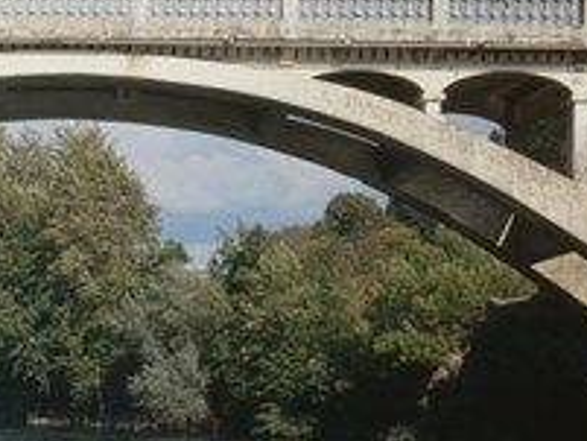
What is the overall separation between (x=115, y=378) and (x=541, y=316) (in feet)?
114

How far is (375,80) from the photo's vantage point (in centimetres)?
3752

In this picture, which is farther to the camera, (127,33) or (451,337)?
(451,337)

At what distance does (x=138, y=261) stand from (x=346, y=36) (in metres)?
43.2

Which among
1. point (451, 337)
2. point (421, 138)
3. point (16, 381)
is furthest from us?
point (16, 381)

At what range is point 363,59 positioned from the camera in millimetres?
34154

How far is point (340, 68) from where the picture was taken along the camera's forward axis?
34.0 metres

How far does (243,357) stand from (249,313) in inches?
72.4

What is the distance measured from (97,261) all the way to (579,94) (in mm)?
42707

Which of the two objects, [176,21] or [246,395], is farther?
[246,395]

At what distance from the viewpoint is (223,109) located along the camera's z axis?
36.9m

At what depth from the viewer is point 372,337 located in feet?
209

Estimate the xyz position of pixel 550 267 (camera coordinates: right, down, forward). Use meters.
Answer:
(5.39, 0.98, 37.35)

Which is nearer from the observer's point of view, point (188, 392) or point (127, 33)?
point (127, 33)

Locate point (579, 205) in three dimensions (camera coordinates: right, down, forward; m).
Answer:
(5.38, -0.29, 33.50)

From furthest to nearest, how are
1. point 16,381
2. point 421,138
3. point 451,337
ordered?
point 16,381 → point 451,337 → point 421,138

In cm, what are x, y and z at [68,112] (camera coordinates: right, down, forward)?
(-490, -236, 3716)

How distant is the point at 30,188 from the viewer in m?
75.8

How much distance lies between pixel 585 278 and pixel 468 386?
24.7 ft

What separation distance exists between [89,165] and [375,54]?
42476mm

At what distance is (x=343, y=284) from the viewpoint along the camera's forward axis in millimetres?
69955

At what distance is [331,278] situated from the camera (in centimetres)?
7014

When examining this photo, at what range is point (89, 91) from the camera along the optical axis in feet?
118
